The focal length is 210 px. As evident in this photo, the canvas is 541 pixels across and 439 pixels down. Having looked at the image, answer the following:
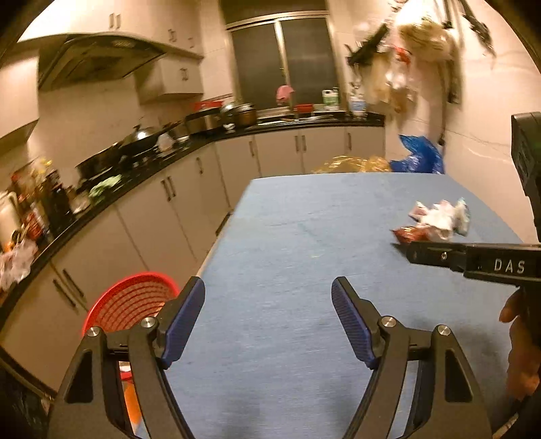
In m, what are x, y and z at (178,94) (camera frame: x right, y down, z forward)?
(-0.814, -1.173, 1.474)

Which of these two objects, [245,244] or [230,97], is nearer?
[245,244]

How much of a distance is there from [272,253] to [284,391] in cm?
21.2

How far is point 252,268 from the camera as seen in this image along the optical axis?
0.303 metres

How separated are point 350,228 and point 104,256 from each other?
2.777 feet

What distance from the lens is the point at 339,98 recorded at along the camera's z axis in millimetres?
1726

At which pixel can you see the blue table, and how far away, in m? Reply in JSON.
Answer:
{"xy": [304, 243], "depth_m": 0.339}

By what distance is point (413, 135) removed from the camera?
90.0cm

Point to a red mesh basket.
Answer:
(132, 304)

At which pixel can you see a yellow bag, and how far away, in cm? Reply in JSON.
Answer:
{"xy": [352, 164], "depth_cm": 102.2}

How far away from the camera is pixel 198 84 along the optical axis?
1.698 meters

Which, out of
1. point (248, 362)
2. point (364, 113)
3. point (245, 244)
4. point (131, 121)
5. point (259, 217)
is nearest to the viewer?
point (248, 362)

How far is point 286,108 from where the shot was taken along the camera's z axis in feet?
6.187

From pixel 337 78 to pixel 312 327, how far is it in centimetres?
225.9

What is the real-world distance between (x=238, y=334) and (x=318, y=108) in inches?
85.98

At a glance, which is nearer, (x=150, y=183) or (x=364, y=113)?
(x=150, y=183)

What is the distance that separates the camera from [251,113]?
5.802ft

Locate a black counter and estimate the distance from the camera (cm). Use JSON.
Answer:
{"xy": [142, 176], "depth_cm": 85.2}

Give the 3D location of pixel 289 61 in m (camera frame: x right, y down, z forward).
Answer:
(0.209, -1.664, 1.629)

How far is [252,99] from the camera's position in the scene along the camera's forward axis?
1.913 meters

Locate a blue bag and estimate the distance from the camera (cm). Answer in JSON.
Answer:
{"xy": [418, 155], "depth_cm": 71.4}

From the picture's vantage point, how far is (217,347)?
0.197 meters
